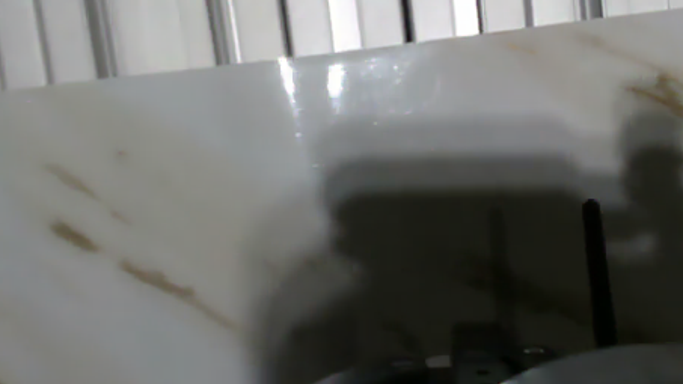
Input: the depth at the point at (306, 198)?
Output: 27 cm
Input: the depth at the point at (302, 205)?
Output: 27 cm
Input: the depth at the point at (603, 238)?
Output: 27 cm
